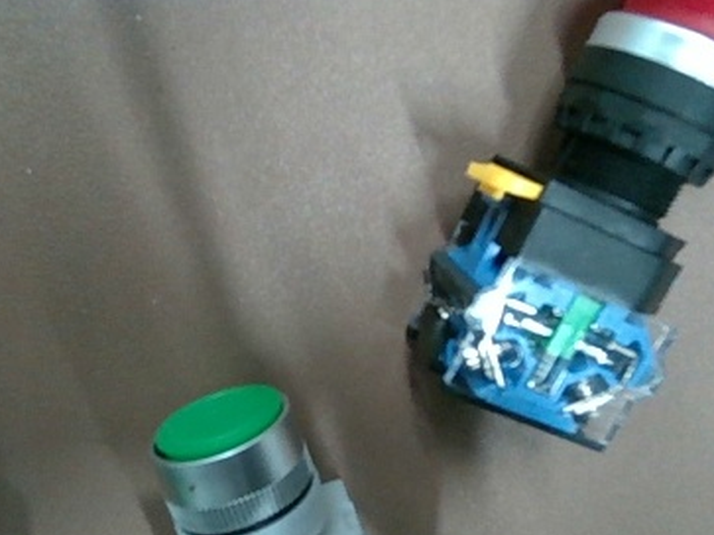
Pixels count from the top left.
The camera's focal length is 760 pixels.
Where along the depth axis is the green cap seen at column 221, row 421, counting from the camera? 13.0cm
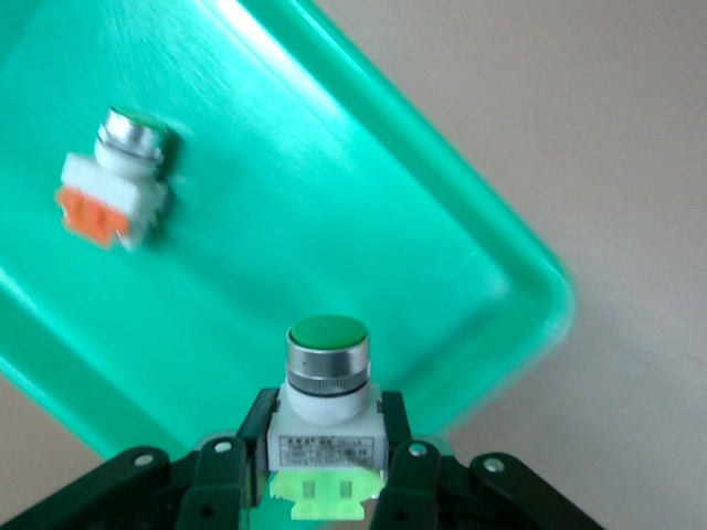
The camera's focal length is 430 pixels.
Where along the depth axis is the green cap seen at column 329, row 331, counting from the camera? 14.0cm
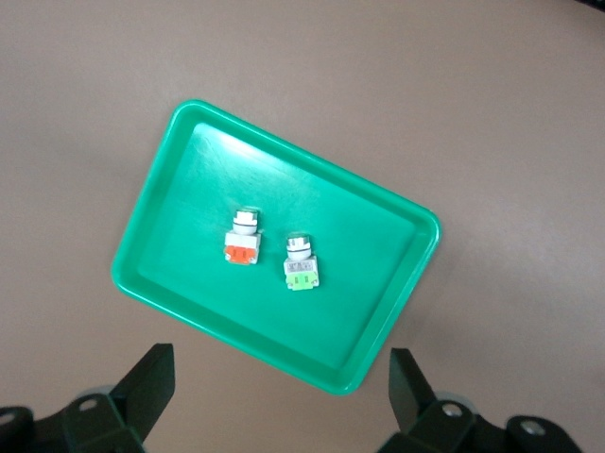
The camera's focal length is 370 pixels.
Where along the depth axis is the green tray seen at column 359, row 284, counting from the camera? 45.4cm
